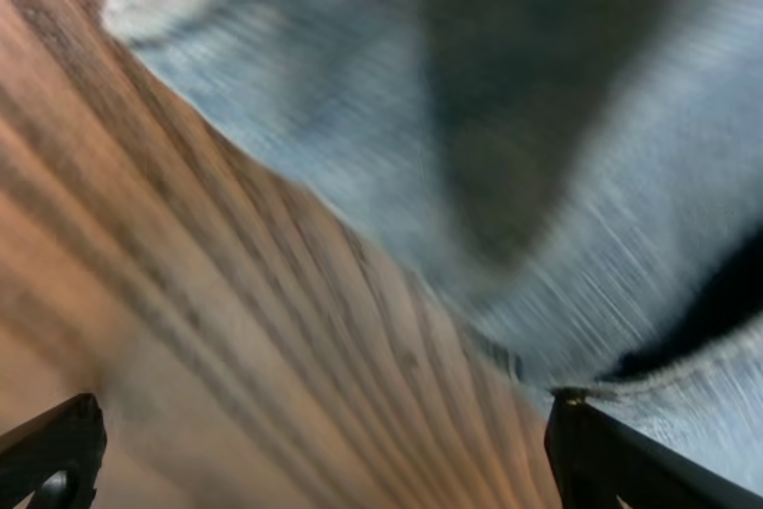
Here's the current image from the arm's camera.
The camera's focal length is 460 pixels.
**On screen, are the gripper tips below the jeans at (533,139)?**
Yes.

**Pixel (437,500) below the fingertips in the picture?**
Yes.

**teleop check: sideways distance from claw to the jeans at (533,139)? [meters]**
Right 0.033 m.

